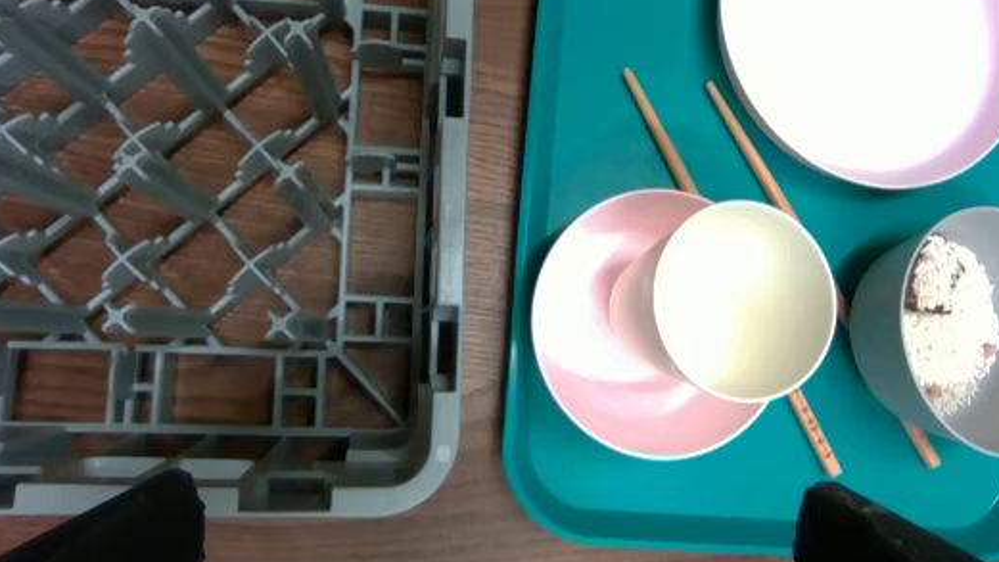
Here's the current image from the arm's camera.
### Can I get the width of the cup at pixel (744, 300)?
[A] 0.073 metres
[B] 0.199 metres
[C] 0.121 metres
A

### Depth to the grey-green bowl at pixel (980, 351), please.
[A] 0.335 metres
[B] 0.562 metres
A

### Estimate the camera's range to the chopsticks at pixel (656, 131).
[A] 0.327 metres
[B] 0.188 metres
A

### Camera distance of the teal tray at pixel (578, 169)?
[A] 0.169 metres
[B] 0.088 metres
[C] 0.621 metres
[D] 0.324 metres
D

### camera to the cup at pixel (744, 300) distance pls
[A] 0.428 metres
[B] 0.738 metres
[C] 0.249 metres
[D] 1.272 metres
C

